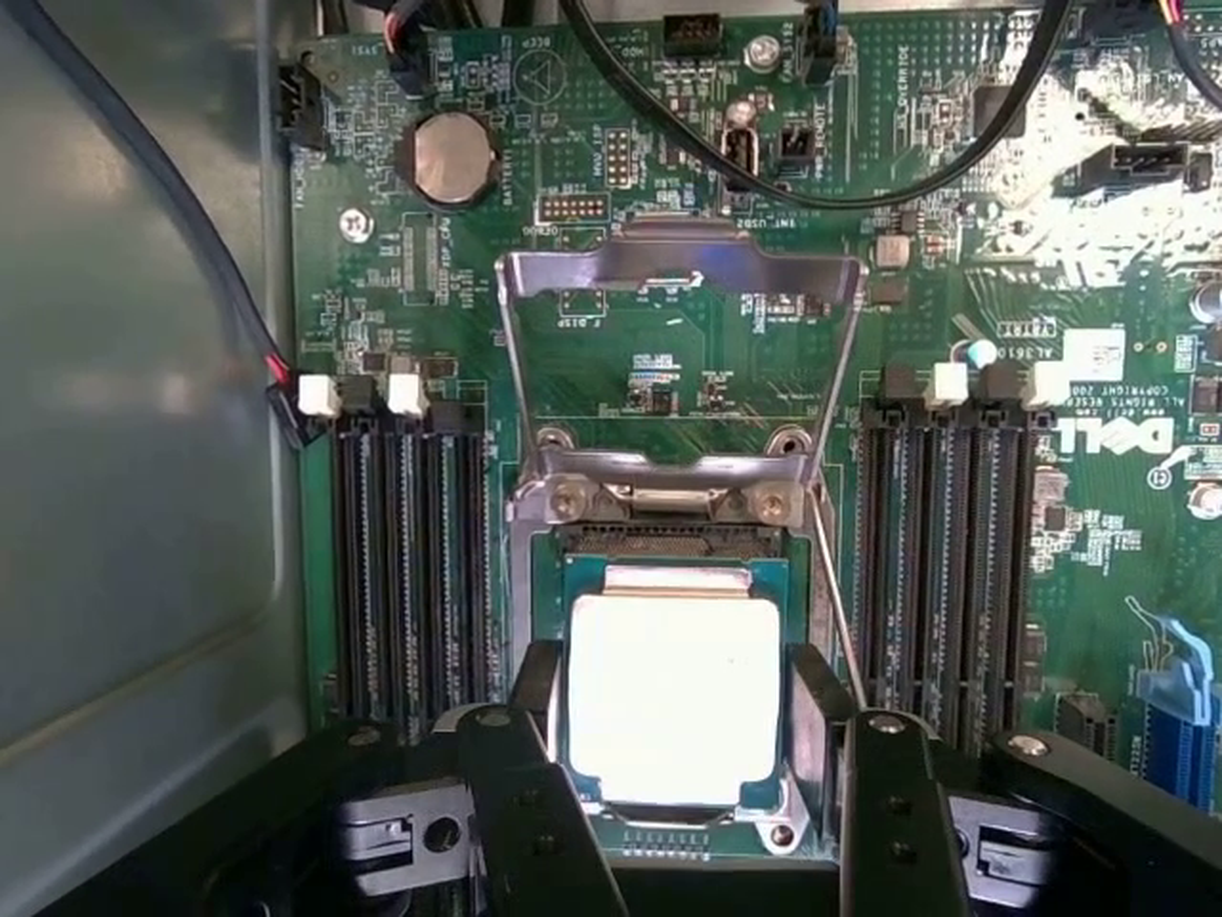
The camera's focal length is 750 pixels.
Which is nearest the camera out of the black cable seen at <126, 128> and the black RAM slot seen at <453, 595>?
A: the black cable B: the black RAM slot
A
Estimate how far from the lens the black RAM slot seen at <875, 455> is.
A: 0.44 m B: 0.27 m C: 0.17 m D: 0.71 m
C
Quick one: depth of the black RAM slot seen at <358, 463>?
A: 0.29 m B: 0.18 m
B
